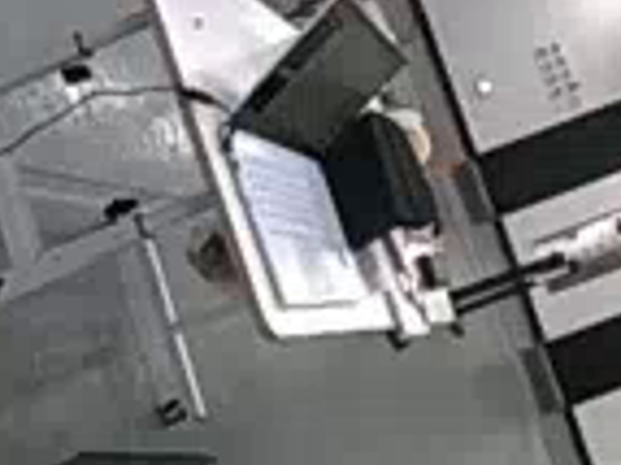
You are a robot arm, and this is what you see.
Input: From the camera's point of view, is the spot at pixel (x=197, y=128) or the spot at pixel (x=162, y=80) farther away? Use a full sentence.
Output: For the spot at pixel (x=162, y=80) versus the spot at pixel (x=197, y=128), the deeper object is the spot at pixel (x=162, y=80).
Input: What distance separates the spot at pixel (x=492, y=19) from the camera? Use a full sentence.
Output: From the viewpoint of this photo, the spot at pixel (x=492, y=19) is 31.0 ft away.
Input: As seen in the photo, which lies farther from the camera: the spot at pixel (x=232, y=393) or the spot at pixel (x=497, y=215)? Use a full sentence.
Output: Measured from the camera, the farther of the spot at pixel (x=232, y=393) and the spot at pixel (x=497, y=215) is the spot at pixel (x=497, y=215).
Input: Please tell me the depth of the spot at pixel (x=345, y=267) as seen from the camera. Use a full sentence.
Output: From the viewpoint of this photo, the spot at pixel (x=345, y=267) is 5.0 ft away.
Input: Distance between the spot at pixel (x=197, y=128) and the spot at pixel (x=345, y=267) please
Use a full sentence.
Output: The estimated distance from the spot at pixel (x=345, y=267) to the spot at pixel (x=197, y=128) is 1.4 ft.
Input: Camera-to-spot at pixel (x=254, y=32) range? Use a full sentence.
Output: The spot at pixel (x=254, y=32) lies at roughly 5.2 ft from the camera.
